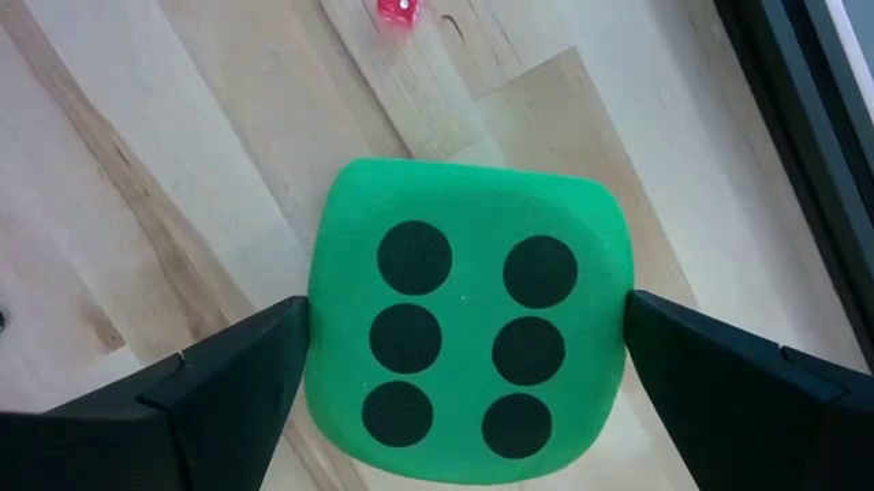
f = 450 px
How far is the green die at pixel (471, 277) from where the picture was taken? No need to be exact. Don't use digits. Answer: ten centimetres
